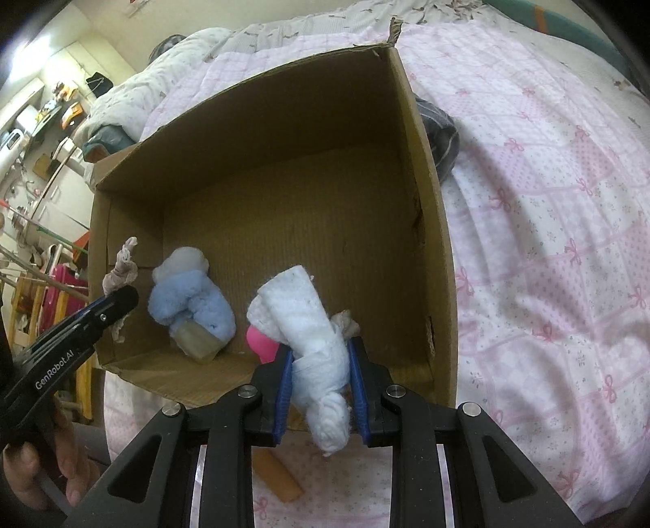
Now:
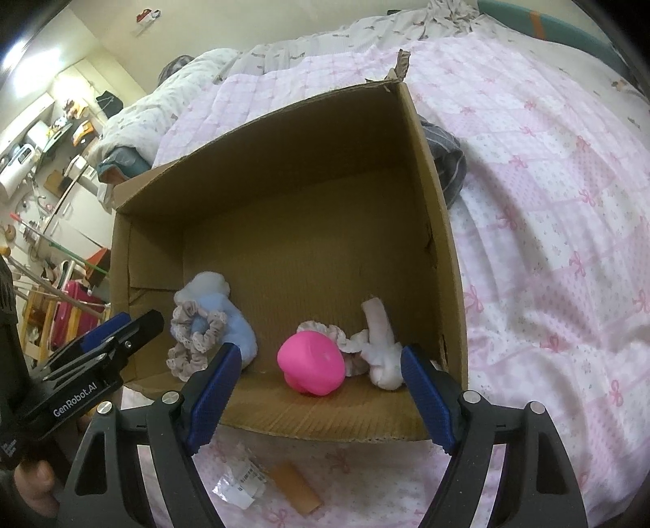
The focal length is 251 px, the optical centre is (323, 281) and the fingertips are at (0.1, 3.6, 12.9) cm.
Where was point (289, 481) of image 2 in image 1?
[268, 468]
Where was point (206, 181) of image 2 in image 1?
[185, 153]
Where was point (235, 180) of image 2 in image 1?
[215, 152]
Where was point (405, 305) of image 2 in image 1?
[390, 284]
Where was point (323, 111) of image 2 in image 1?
[307, 77]
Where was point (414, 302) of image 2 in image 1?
[401, 282]
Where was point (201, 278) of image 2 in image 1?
[179, 254]
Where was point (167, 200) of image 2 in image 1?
[146, 174]
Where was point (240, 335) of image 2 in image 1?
[218, 314]
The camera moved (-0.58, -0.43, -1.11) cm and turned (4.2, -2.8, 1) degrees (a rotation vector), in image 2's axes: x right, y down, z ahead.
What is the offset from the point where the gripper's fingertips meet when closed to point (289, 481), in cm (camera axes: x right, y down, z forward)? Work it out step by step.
In image 1: (268, 468)
Lens distortion: too large to triangulate
Depth ≈ 16.0 cm
Right of the camera ≈ -2.8 cm
Down from the camera ≈ 16.9 cm
Offset = (right, down, depth) - fingertips = (-2.8, 16.9, 16.0) - (0.1, 3.6, 12.9) = (-2.9, 13.3, 3.1) cm
Between the fingers? no
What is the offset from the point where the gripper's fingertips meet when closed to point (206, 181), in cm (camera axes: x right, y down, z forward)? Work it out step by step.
In image 1: (185, 153)
Lens distortion: too large to triangulate
Depth ≈ 18.7 cm
Right of the camera ≈ -10.0 cm
Down from the camera ≈ -8.6 cm
Offset = (right, down, depth) - fingertips = (-10.0, -8.6, 18.7) - (0.1, 3.6, 12.9) = (-10.1, -12.2, 5.8) cm
Between the fingers? no
